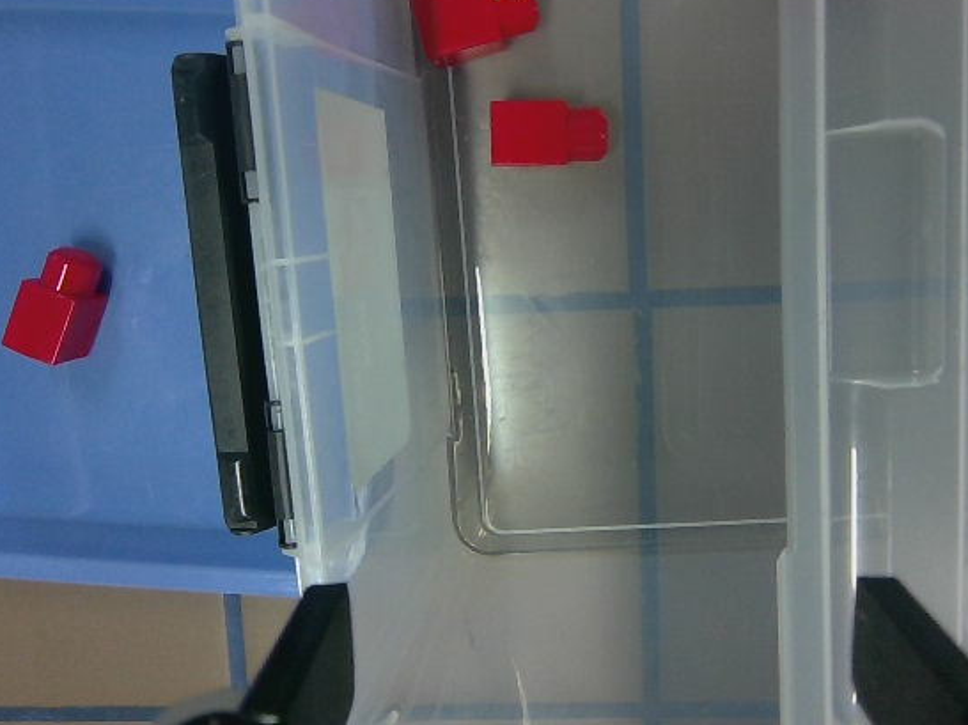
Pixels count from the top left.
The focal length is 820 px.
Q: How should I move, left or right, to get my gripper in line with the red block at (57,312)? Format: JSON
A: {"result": "left"}
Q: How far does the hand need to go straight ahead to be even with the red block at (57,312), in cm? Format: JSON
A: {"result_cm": 26.6}
